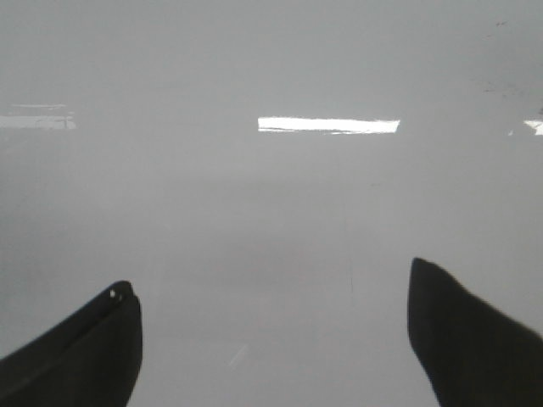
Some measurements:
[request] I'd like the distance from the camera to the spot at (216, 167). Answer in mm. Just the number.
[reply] 410
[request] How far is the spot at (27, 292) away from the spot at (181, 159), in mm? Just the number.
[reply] 210
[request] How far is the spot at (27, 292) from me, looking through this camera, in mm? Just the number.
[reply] 430
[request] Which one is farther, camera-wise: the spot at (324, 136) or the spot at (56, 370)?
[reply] spot at (324, 136)
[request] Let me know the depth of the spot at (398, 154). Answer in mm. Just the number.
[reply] 401
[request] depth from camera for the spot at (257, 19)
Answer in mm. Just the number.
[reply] 396
